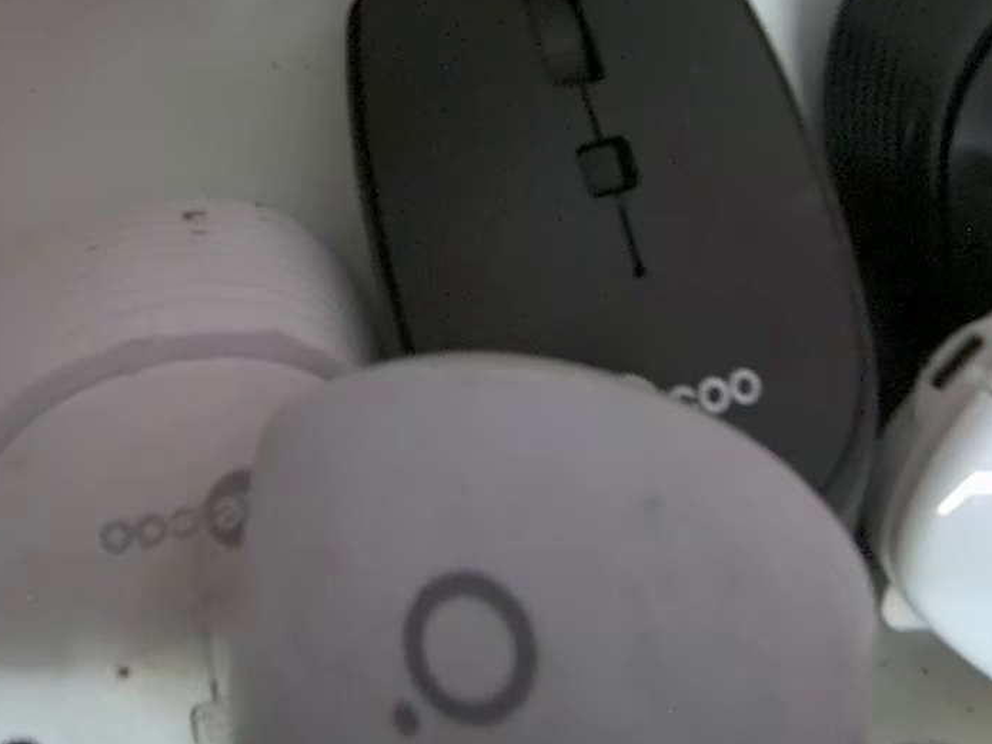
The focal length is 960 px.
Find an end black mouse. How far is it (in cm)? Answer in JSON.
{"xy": [587, 157], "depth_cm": 11.5}
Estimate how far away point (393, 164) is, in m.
0.116
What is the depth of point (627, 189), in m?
0.112
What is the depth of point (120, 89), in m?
0.131
